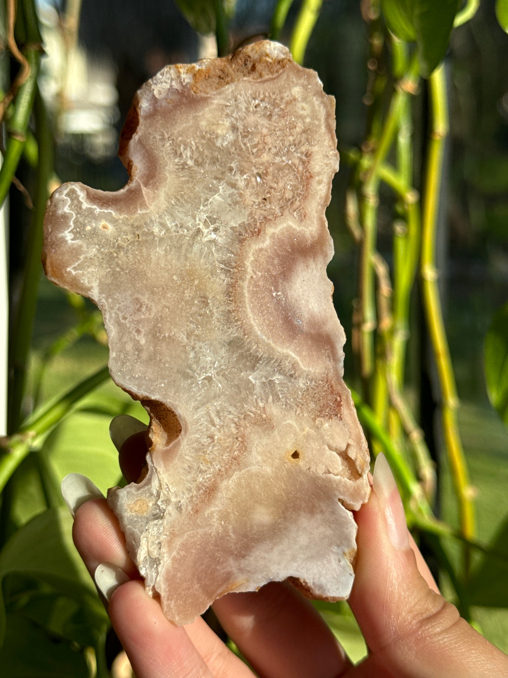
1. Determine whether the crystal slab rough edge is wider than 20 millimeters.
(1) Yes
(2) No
1
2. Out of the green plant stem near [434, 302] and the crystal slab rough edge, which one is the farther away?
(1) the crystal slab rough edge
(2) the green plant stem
2
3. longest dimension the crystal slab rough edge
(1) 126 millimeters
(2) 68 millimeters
1
